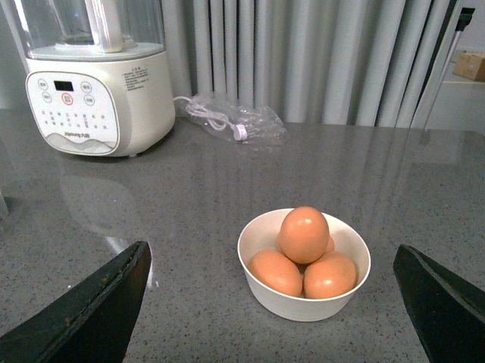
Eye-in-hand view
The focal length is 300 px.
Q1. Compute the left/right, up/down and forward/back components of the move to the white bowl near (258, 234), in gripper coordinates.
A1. 0.7 cm right; 12.6 cm down; 16.3 cm forward

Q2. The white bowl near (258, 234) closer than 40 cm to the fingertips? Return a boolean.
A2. true

